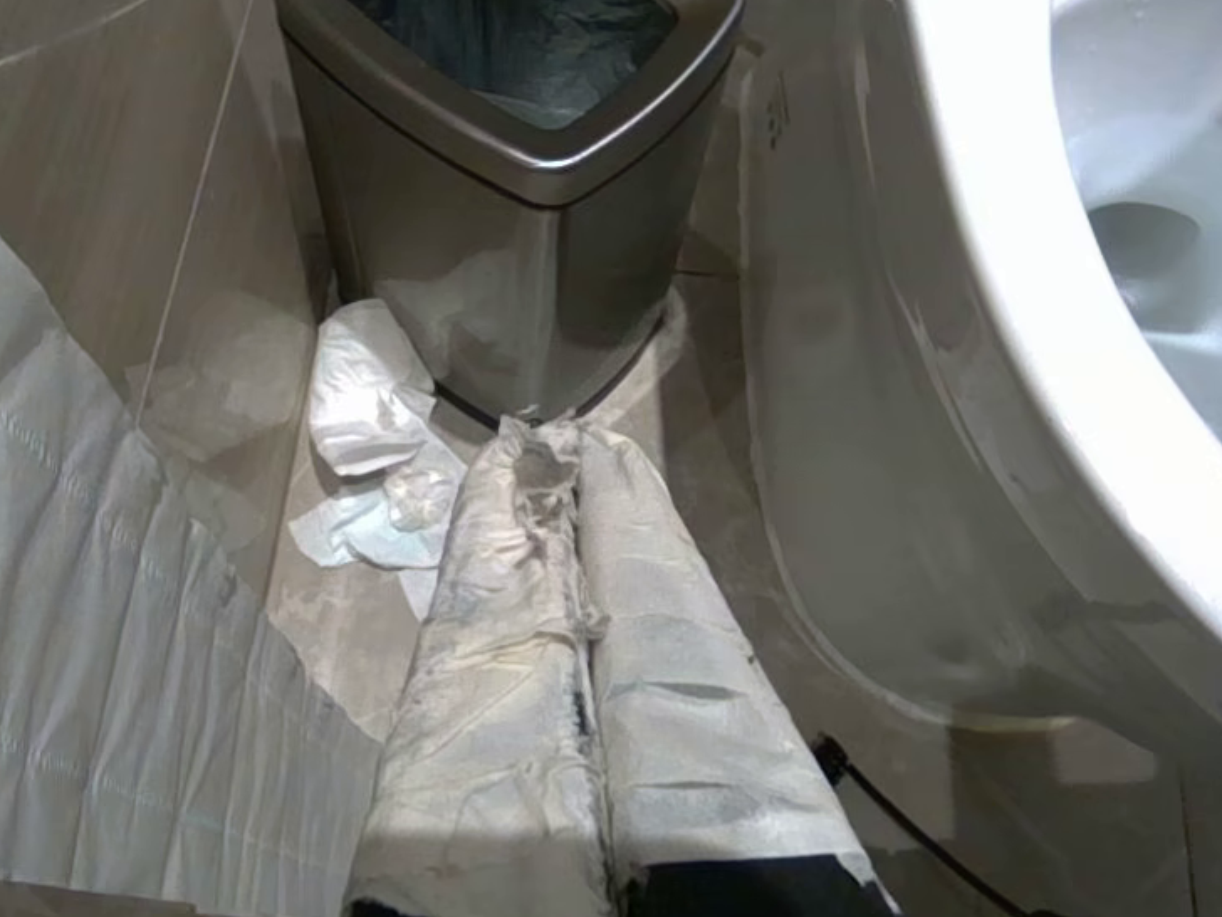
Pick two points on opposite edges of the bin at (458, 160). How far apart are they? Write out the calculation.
Actual size ≈ 21.8 cm
Edges: (314, 160), (702, 160)
Size in the image = 702 - 314 = 388 px
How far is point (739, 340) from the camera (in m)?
0.81
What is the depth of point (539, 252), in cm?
56.2
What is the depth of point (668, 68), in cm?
52.3
